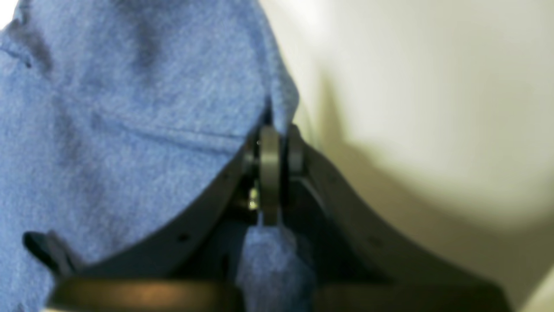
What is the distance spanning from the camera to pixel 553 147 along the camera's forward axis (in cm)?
9.6

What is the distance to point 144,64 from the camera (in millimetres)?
146

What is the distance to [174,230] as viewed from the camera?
0.199ft

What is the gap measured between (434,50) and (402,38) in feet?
0.049

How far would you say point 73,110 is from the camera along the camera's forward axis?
15.9cm

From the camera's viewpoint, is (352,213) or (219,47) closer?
(352,213)

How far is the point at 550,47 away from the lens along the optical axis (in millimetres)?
96

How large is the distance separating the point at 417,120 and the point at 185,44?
0.132m

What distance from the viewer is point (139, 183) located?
0.458ft

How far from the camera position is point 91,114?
15.4 cm

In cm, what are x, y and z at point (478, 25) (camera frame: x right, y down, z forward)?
(8.8, -5.7, 10.2)

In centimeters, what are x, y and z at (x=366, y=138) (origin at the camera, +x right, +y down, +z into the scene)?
(4.2, -0.8, 11.1)

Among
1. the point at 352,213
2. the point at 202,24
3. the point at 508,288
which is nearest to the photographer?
the point at 352,213

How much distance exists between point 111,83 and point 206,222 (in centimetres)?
13.9

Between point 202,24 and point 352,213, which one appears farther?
point 202,24

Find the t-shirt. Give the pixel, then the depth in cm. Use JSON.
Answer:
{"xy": [130, 108], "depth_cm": 14.5}

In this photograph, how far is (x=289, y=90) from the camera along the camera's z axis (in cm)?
11.6

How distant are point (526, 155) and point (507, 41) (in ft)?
0.162
